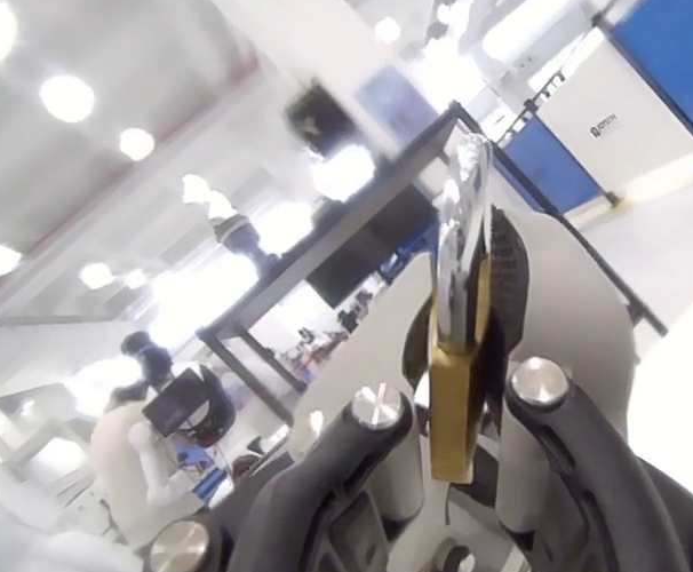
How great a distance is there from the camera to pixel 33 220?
15.584ft

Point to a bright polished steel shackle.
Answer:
(464,198)

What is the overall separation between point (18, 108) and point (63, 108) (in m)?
0.273

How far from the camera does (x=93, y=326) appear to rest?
6.315 m

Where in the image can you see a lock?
(452, 392)

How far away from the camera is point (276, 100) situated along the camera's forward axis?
501.6cm

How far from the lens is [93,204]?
16.250 ft

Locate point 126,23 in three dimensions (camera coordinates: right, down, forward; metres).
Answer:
(-1.322, -1.597, 3.614)

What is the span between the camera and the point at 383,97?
2.768m

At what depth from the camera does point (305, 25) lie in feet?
8.878

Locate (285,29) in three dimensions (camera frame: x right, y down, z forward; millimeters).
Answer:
(-293, -1231, 2713)

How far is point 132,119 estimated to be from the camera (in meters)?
4.431

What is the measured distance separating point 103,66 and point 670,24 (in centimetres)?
343.2

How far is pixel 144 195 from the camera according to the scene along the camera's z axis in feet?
16.954
